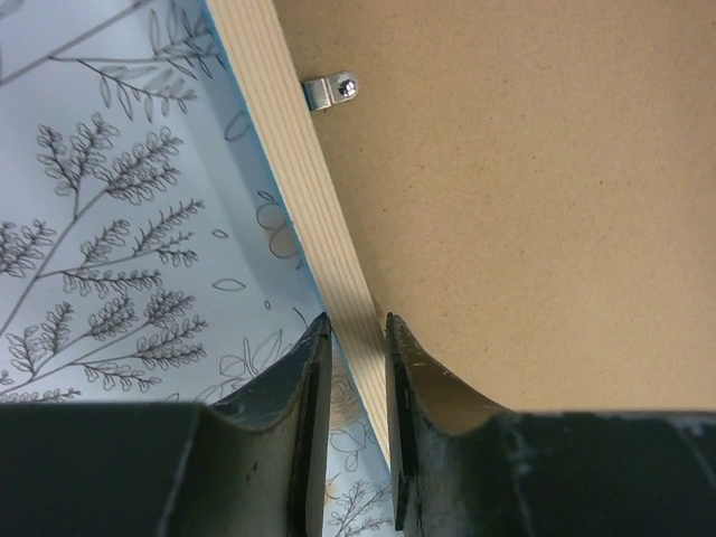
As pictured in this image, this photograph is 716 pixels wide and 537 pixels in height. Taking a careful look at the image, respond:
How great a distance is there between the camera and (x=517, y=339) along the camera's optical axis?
0.187m

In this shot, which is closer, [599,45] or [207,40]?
[207,40]

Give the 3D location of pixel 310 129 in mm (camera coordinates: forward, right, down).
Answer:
(120, -15, -39)

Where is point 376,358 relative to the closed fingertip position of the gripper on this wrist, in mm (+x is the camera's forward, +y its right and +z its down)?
(0, 6, 10)

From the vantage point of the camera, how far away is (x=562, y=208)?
17.1 centimetres

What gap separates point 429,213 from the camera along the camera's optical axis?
155mm

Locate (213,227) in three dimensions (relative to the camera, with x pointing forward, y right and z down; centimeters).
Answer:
(13.6, -4.7, -1.3)

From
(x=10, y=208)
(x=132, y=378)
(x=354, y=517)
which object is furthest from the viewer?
(x=354, y=517)

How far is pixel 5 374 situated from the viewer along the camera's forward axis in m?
0.131

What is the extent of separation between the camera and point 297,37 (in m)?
0.124

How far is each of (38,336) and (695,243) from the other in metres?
0.260

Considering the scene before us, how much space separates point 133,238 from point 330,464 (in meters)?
0.095

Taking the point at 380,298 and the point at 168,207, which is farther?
the point at 380,298

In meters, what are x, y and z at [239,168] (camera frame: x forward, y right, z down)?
(0.132, -0.038, -0.031)

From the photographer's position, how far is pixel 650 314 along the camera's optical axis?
0.205 m

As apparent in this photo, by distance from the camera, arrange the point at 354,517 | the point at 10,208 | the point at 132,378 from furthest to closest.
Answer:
the point at 354,517 → the point at 132,378 → the point at 10,208

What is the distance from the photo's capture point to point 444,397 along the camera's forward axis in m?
0.080

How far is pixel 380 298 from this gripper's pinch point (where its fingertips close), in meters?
0.017

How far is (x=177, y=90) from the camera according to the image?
12.0 centimetres

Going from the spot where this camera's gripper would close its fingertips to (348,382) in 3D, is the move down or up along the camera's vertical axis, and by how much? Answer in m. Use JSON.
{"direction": "down", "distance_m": 0.025}

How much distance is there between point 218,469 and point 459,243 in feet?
0.462

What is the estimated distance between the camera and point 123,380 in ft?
0.472

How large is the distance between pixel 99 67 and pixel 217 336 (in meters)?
0.086

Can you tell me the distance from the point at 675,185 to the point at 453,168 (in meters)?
0.105

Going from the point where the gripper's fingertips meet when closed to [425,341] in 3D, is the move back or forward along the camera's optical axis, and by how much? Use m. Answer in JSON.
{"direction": "forward", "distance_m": 0.024}

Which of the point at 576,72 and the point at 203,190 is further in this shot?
the point at 576,72

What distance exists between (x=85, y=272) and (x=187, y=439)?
119mm
